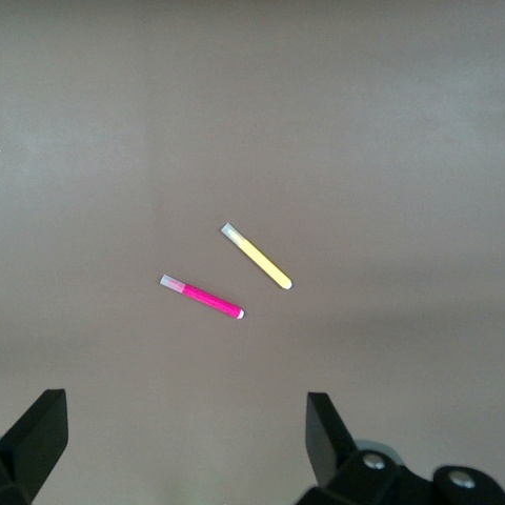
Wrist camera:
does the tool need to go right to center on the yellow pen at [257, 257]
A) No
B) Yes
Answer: B
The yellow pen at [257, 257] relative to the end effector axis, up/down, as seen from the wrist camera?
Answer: up: 0.005 m
